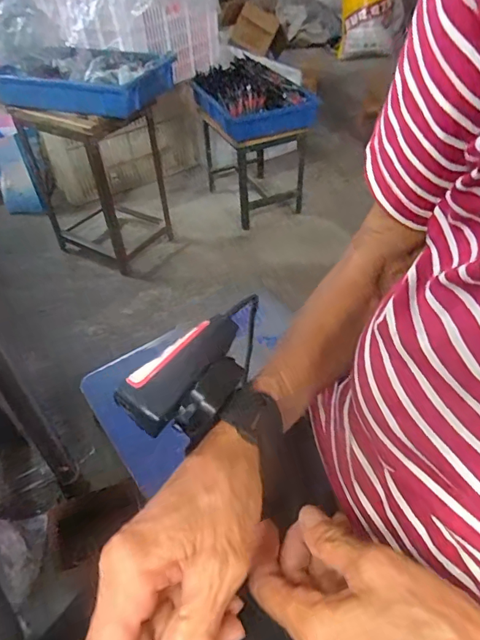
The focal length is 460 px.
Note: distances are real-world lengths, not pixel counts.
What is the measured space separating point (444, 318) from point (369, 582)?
0.415 feet

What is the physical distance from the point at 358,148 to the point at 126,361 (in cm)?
125.3

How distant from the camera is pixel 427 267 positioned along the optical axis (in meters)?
0.25

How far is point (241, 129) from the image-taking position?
131.2 centimetres

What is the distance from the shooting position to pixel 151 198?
182.5cm

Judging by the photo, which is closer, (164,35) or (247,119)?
(247,119)

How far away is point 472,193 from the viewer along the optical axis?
0.700 feet

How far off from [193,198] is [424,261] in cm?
158.2

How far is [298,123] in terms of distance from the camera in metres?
1.40

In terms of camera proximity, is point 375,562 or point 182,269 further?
point 182,269

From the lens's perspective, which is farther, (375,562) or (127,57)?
(127,57)

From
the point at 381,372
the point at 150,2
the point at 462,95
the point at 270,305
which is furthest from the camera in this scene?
the point at 150,2

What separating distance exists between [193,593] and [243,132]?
131.9cm

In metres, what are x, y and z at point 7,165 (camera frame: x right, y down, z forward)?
(-0.835, -0.553, 1.632)

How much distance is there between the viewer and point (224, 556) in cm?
18.6

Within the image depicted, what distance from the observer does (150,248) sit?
1488 mm

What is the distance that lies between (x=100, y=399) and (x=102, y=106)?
2.281 feet

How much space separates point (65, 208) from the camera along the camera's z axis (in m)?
1.85

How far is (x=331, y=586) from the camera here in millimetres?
254

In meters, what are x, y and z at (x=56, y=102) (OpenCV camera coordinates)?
(-0.452, -0.533, 1.123)

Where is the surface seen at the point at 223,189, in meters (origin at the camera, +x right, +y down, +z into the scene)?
(-0.064, -0.506, 1.782)

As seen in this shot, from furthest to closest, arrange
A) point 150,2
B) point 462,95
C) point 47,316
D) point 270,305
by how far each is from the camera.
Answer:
point 150,2 > point 47,316 > point 270,305 > point 462,95

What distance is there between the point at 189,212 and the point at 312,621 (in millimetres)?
1531
